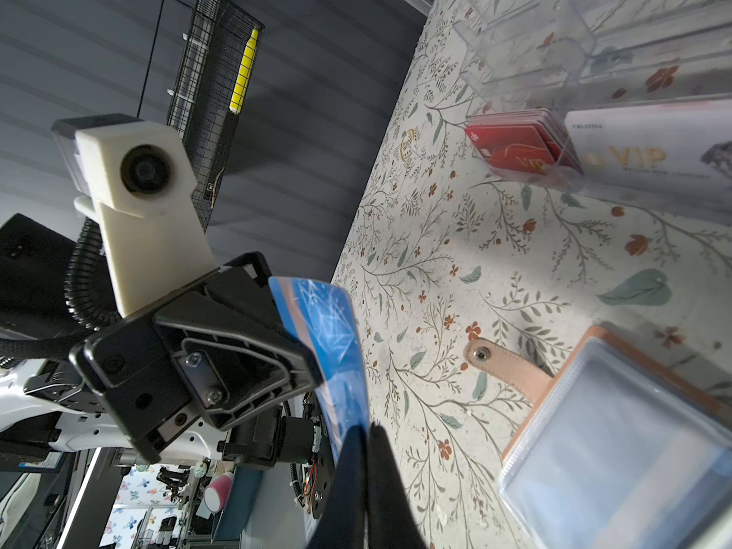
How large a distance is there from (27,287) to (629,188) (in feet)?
1.10

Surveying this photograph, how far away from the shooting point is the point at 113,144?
0.12m

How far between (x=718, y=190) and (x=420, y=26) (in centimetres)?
67.9

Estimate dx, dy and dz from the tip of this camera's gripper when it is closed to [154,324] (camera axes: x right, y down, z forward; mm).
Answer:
(-94, -28, 44)

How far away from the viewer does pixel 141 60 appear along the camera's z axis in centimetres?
52.5

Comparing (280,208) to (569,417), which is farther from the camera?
(280,208)

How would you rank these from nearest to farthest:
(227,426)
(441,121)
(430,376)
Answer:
(227,426), (430,376), (441,121)

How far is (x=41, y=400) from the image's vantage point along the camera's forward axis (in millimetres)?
293

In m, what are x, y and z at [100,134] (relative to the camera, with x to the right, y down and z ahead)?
(-0.101, -0.050, 0.116)

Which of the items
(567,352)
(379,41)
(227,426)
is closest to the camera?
(227,426)

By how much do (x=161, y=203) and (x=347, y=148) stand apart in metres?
0.58

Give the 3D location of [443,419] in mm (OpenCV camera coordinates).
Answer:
(69, 120, 275)

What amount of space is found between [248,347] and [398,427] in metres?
0.26

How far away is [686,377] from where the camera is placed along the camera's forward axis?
5.60 inches

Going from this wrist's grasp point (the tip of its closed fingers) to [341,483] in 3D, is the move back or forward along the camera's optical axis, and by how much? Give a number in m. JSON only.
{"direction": "back", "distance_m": 0.025}

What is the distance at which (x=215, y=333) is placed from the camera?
0.426 feet

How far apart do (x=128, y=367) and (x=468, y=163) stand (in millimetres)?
338

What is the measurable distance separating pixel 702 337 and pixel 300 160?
64.6cm

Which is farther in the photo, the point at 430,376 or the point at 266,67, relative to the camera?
the point at 266,67

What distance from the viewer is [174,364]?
0.475ft

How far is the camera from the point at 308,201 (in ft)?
2.25

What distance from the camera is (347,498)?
0.218 ft

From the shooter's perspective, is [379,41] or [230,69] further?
[379,41]

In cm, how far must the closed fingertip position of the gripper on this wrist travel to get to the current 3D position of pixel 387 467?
2.2

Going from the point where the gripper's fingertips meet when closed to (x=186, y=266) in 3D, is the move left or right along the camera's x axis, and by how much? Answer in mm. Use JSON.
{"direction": "left", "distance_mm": 92}

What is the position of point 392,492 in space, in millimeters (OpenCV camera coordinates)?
(6, 44, 68)

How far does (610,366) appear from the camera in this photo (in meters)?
0.14
